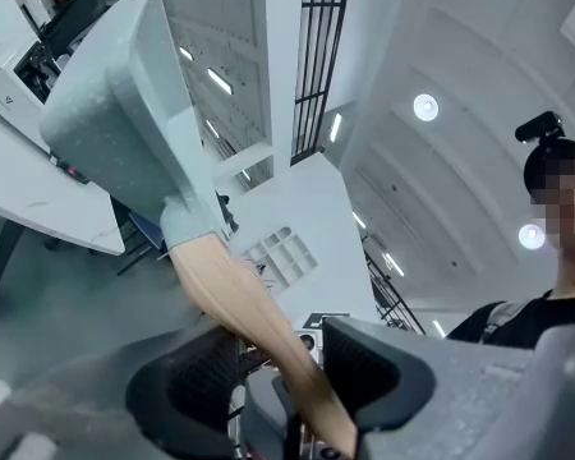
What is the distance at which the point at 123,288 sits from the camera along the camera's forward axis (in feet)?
4.237

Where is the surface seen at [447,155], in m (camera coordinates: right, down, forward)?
(3.736, -1.661, 3.596)

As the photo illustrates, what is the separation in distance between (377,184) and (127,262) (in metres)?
6.602

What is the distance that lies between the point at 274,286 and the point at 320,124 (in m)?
3.428

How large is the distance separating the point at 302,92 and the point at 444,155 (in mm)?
3587

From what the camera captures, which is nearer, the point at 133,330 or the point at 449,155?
the point at 133,330

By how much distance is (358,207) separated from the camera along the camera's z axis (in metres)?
7.401

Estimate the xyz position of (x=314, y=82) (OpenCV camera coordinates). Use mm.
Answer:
(490, -2431, 2683)

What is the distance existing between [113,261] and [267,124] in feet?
9.406

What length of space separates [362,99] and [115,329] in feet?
17.802

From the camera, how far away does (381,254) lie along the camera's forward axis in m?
7.389

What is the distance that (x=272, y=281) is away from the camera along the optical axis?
3.339m

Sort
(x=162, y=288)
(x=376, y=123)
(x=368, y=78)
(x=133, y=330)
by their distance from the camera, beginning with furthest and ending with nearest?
1. (x=376, y=123)
2. (x=368, y=78)
3. (x=162, y=288)
4. (x=133, y=330)

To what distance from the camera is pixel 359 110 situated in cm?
397.6

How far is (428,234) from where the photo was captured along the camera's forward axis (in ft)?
17.270

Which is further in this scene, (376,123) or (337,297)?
(376,123)

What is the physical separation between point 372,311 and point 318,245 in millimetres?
1569

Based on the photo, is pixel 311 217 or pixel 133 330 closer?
pixel 133 330

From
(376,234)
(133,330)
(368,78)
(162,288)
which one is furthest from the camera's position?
(376,234)

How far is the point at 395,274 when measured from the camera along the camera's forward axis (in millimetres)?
7346

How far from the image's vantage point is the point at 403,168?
190.76 inches

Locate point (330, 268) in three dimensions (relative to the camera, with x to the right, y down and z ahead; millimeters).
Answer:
(785, 717, 3490)

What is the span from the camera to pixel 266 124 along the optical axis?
2995mm
